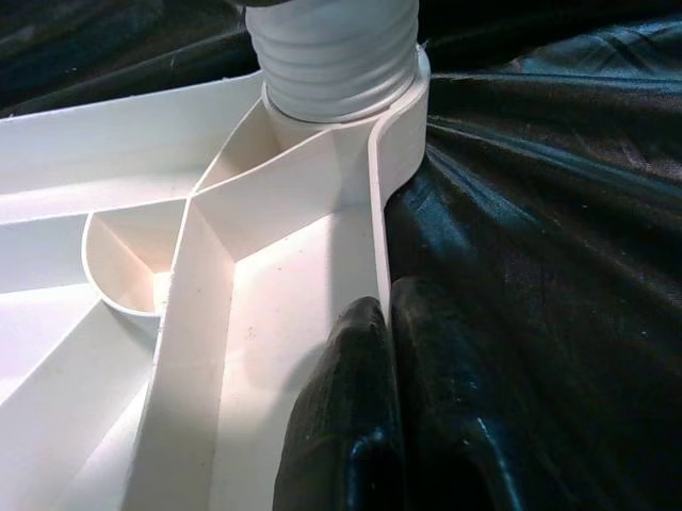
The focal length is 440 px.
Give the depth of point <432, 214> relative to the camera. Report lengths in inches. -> 6.1 in, roughly.
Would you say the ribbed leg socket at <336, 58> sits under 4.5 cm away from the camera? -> Nope.
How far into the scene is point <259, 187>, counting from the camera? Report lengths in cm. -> Maybe 14.3 cm.
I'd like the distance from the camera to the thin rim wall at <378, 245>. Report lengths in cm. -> Close to 11.7 cm.
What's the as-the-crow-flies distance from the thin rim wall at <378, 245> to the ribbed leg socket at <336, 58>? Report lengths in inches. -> ~2.0 in
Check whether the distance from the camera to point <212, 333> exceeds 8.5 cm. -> Yep.
